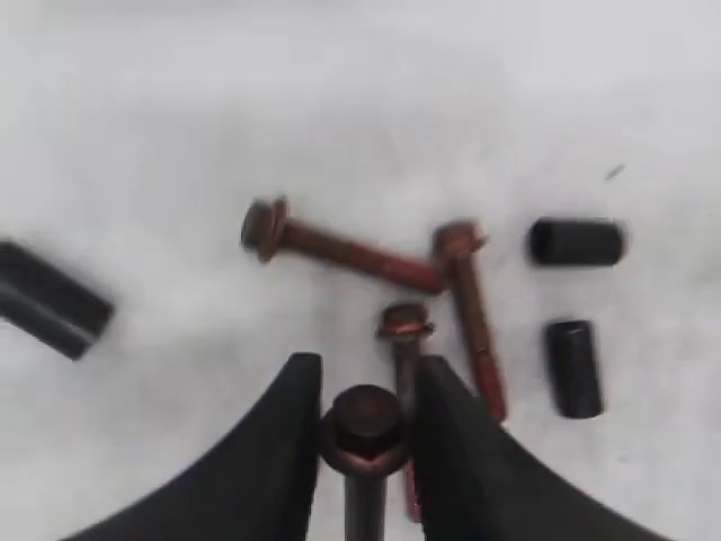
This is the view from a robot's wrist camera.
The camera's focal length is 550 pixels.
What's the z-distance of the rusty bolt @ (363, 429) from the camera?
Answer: Around 10.6 cm.
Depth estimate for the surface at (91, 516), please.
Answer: Close to 17.0 cm.
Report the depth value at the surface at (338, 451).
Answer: Roughly 10.9 cm.
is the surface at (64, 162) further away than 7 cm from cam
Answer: Yes.
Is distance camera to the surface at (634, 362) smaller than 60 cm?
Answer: Yes.
